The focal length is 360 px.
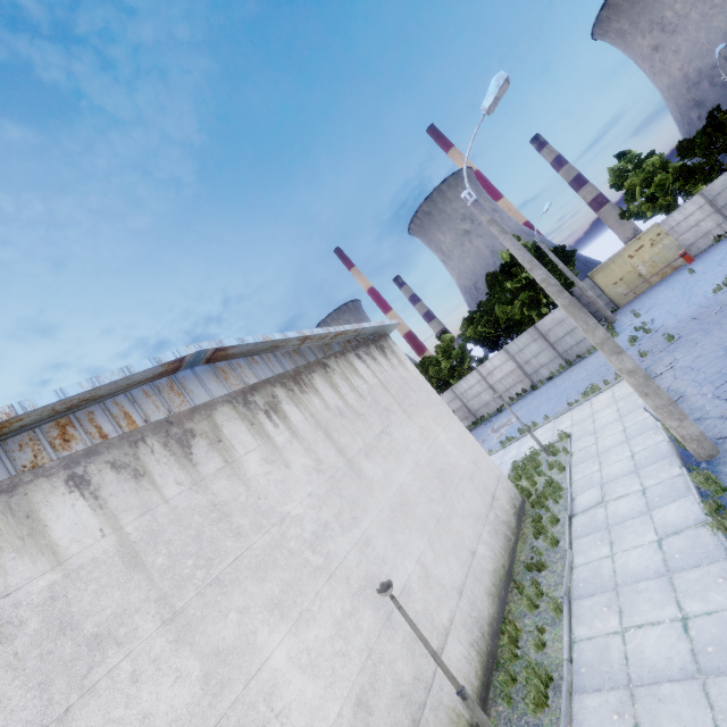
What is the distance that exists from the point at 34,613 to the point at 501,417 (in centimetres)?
2660

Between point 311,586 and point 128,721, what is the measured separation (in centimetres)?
284

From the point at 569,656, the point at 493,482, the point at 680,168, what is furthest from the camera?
the point at 680,168

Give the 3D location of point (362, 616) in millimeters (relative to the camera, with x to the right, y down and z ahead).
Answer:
(-10, 4582, 6590)

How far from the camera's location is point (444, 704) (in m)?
6.55

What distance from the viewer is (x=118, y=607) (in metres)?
4.61

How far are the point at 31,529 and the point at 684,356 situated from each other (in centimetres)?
1966

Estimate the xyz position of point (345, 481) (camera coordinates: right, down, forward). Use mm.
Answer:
(-401, 2678, 8281)

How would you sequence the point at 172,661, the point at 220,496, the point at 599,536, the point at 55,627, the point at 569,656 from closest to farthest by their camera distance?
the point at 55,627 < the point at 172,661 < the point at 220,496 < the point at 569,656 < the point at 599,536

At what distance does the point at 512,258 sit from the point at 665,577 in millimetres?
32210

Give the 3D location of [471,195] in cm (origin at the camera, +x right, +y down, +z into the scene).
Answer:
(295, -456, 989)

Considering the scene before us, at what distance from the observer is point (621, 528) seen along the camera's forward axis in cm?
866

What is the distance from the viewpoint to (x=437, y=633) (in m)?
7.38

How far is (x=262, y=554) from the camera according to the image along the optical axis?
612 cm

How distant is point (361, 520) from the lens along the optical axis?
7.88 metres

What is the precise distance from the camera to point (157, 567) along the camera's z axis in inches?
201

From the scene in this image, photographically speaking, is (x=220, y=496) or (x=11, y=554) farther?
(x=220, y=496)

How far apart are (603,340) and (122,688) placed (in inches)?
432

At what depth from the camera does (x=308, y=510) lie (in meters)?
7.20

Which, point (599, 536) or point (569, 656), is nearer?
point (569, 656)

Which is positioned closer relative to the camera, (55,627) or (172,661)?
(55,627)

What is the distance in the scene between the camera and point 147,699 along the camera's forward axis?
428 cm

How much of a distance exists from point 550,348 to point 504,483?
17285mm
